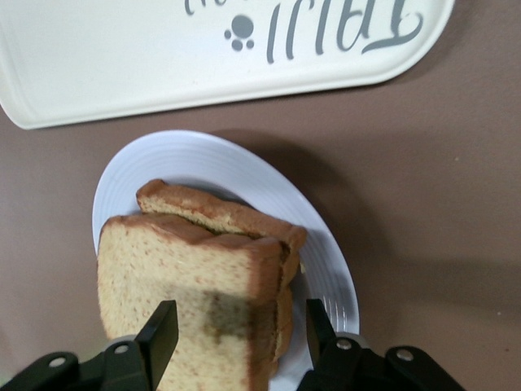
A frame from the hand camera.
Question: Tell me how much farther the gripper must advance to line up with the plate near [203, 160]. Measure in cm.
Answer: Around 3.1 centimetres forward.

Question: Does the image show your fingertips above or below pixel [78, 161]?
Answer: In the image, the fingertips are below pixel [78, 161].

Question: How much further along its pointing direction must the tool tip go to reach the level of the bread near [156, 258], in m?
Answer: I'd say 0.021 metres.

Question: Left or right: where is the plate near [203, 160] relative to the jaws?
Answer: left

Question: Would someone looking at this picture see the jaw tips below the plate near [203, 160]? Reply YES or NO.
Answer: YES.

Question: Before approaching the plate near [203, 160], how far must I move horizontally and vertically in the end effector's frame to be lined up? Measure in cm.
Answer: The gripper should go 2.3 centimetres left and 7.8 centimetres up.

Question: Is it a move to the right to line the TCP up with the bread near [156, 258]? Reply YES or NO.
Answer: NO

